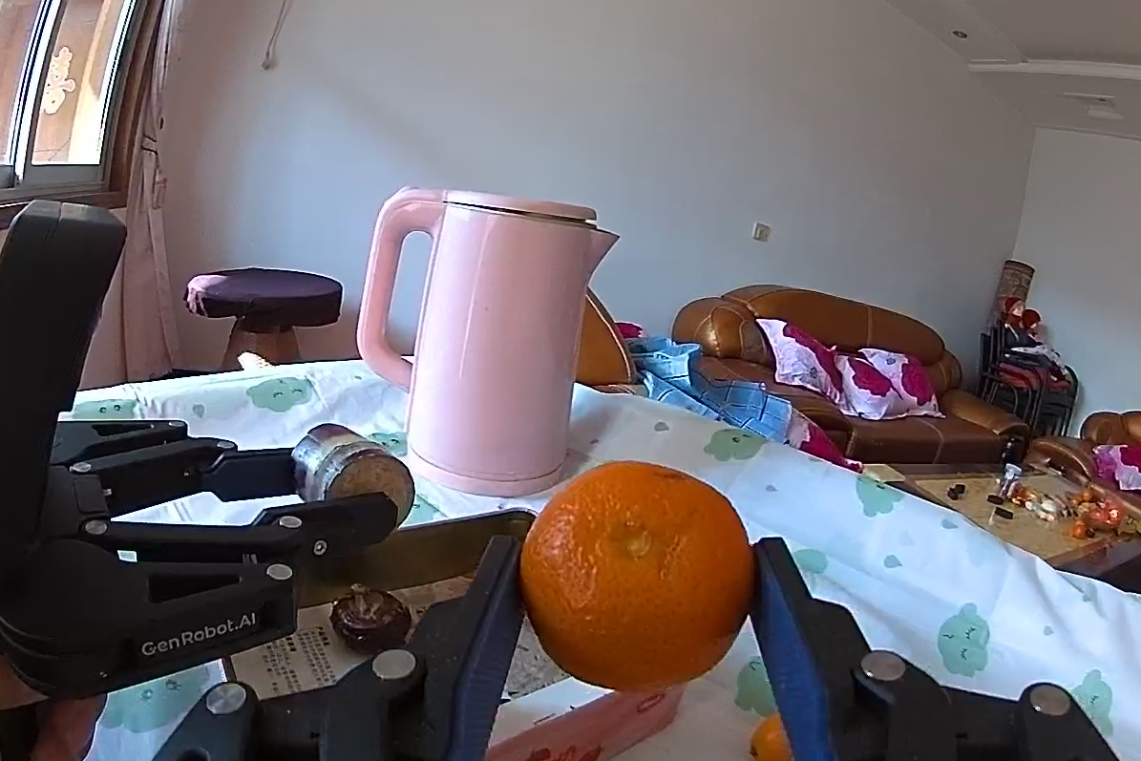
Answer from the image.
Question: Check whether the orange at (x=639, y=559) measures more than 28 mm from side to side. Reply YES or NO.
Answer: YES

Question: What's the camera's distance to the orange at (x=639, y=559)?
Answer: 99 mm

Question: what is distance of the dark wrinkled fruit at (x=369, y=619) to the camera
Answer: 250 mm

